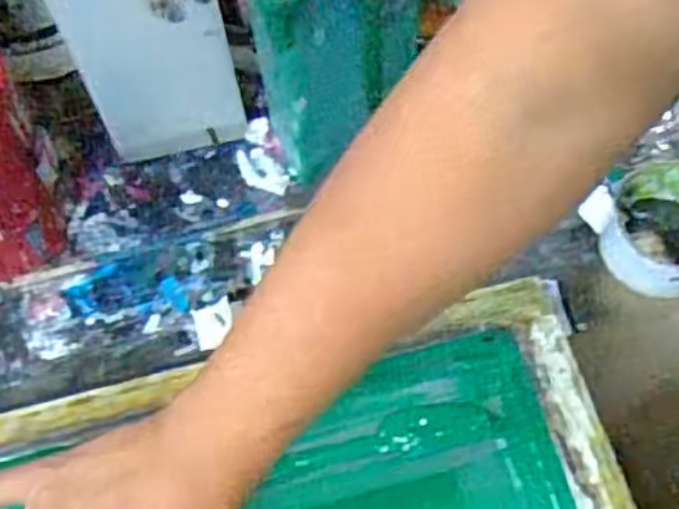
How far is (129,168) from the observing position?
631 mm

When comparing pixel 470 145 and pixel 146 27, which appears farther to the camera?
pixel 146 27

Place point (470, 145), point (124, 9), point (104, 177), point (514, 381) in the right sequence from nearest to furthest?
point (470, 145), point (124, 9), point (514, 381), point (104, 177)

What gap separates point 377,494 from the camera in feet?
1.744

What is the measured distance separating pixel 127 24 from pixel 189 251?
6.52 inches

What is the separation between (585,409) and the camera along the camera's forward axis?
50.8cm

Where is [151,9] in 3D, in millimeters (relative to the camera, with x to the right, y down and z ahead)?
(-111, -145, 510)

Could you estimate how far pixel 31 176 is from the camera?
1.854 feet

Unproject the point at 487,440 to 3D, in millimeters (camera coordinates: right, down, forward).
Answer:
(94, 118, 540)

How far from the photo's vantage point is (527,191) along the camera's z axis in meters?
0.338

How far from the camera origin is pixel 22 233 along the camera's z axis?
1.863 ft

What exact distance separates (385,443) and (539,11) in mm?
319

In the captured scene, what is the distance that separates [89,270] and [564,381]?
0.330 m

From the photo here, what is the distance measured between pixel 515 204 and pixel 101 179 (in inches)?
14.79

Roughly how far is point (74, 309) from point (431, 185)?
1.142 ft

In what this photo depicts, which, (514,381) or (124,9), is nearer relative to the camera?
(124,9)

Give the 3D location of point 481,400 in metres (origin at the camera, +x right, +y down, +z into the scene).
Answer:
(0.093, 0.095, 0.554)

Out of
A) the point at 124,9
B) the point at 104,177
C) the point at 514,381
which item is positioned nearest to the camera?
the point at 124,9

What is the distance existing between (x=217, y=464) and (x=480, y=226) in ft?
0.516

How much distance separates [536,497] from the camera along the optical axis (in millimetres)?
529

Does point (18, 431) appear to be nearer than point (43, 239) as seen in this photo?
Yes

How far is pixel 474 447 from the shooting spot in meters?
0.538

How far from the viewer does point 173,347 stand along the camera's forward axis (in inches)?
23.00
